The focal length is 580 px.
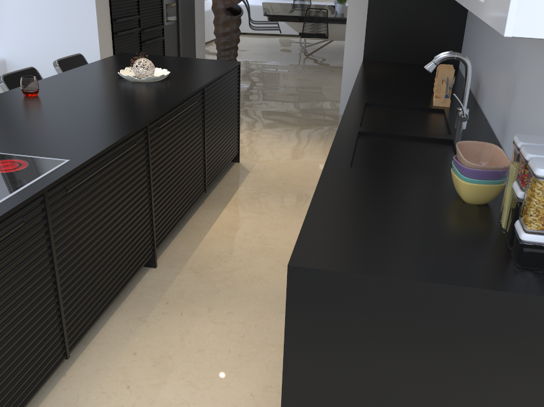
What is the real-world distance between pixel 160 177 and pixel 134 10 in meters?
3.33

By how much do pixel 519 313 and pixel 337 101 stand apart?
19.4ft

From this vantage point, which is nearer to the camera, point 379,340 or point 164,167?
point 379,340

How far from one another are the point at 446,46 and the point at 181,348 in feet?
11.5

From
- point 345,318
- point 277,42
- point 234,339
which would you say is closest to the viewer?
point 345,318

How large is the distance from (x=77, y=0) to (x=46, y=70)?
75 cm

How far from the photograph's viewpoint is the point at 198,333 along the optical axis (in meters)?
2.77

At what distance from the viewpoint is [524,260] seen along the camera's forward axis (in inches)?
65.0

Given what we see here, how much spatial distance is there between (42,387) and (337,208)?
1.43m

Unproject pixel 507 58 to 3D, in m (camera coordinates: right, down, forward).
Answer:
(1.20, -0.74, 2.92)

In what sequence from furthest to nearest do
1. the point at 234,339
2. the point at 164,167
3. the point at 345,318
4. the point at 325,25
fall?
the point at 325,25 → the point at 164,167 → the point at 234,339 → the point at 345,318

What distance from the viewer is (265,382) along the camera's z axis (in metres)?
2.46

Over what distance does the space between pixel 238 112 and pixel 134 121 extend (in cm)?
195

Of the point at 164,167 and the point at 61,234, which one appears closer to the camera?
the point at 61,234

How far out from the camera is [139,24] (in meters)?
6.11

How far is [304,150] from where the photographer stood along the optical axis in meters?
5.42

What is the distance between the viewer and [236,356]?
8.59ft

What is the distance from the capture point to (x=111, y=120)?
9.81 ft

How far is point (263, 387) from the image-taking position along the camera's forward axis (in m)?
2.43

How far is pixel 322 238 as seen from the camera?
1.82m

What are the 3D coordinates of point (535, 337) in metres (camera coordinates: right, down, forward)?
(0.74, 0.37, 1.59)

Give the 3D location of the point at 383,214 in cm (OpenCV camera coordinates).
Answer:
(39, 4, 200)

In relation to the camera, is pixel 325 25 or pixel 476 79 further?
pixel 325 25
